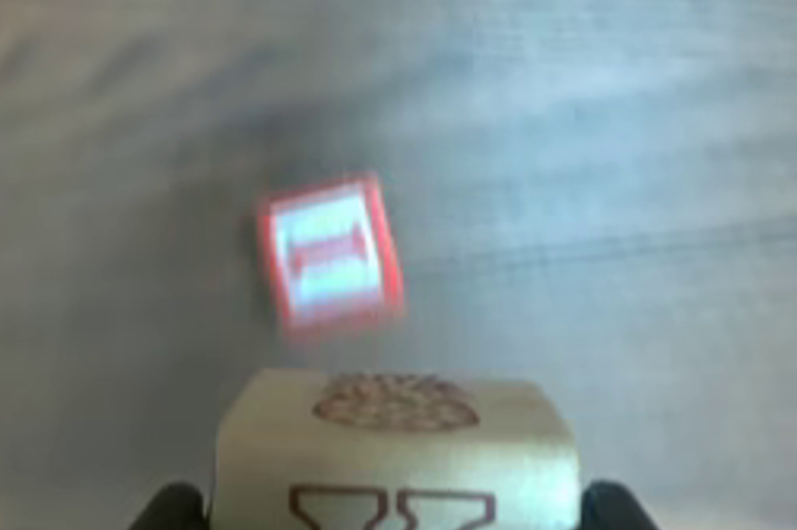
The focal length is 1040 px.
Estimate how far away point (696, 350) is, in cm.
27.7
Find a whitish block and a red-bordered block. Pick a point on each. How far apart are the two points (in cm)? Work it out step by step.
Whitish block: at (395, 477), depth ≈ 8.4 cm
Red-bordered block: at (325, 239), depth ≈ 24.5 cm
Offset across the image ≈ 1.7 cm
Depth offset = 24.5 - 8.4 = 16.1 cm
Straight-line distance = √(offset across the image² + depth offset²) = √(1.7² + 16.1²) = 16.2 cm
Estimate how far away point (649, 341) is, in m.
0.277
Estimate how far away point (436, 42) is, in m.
0.275
